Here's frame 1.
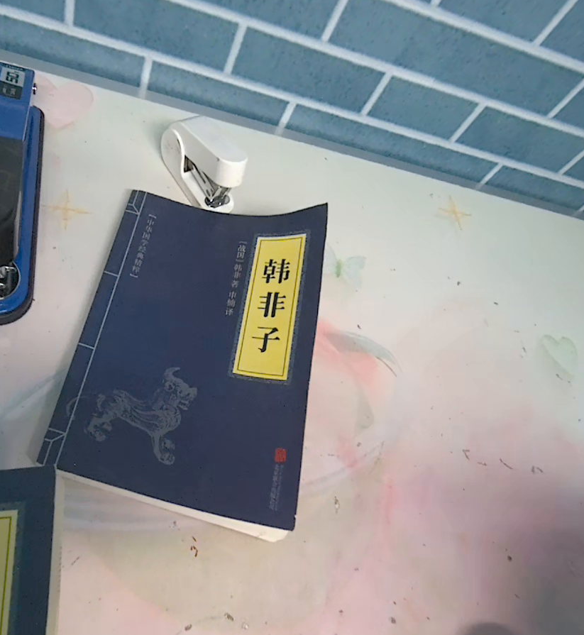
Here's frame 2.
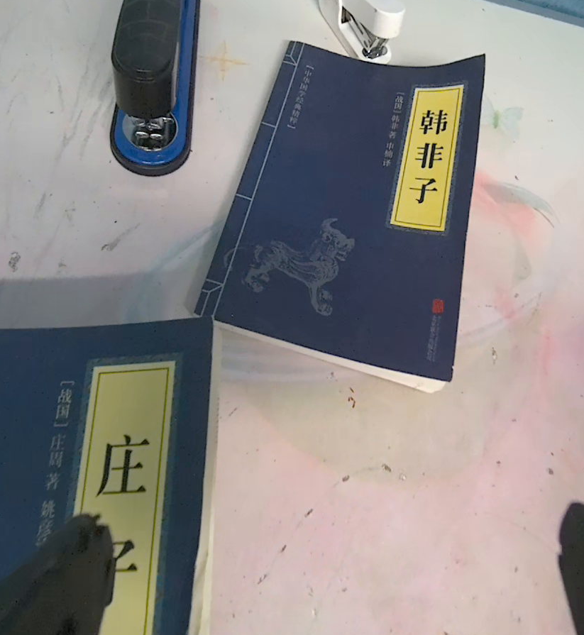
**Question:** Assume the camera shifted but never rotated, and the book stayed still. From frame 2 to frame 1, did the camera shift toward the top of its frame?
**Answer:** yes

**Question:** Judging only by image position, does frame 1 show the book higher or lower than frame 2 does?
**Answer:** lower

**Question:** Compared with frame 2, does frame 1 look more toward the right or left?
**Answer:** right

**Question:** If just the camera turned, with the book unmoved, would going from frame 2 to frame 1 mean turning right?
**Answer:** yes

